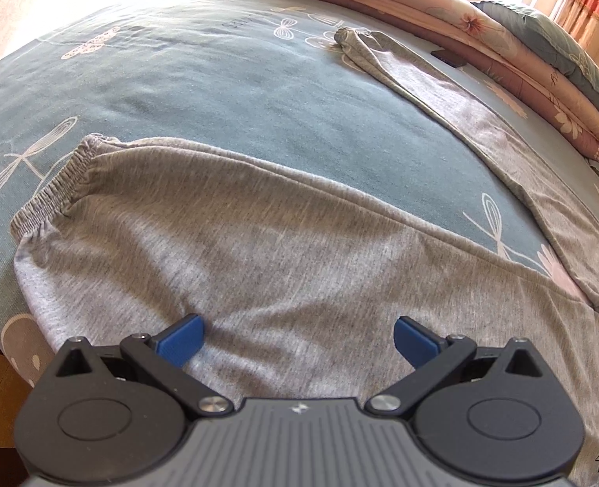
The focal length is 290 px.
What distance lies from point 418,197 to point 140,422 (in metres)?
0.231

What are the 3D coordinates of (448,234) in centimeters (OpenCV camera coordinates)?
(10.8, -0.7, 19.4)

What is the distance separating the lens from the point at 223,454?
0.041 m

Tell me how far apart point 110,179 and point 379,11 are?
0.884 metres

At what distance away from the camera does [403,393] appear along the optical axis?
0.197ft

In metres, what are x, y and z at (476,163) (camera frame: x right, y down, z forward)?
(0.202, -0.093, 0.281)

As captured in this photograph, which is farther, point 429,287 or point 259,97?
point 259,97

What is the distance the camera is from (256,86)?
0.893 feet

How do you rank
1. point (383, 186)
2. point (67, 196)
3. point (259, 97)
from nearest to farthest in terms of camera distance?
point (67, 196) < point (383, 186) < point (259, 97)

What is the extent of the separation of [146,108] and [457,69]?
69.4cm

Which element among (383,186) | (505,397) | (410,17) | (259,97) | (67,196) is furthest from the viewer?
(410,17)

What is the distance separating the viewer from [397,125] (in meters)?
0.276

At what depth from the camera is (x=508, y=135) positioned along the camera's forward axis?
37.1 cm

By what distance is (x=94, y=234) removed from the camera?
14.8 cm

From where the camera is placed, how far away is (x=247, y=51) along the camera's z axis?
1.031 feet

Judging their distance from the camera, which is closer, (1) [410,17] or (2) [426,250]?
(2) [426,250]

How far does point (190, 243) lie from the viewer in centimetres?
16.0

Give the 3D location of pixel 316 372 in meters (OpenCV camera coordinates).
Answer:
(0.009, 0.064, 0.136)

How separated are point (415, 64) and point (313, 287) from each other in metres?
0.468

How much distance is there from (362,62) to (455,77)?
0.274 meters

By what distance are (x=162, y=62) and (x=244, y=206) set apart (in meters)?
0.255

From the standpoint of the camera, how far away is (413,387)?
62 mm
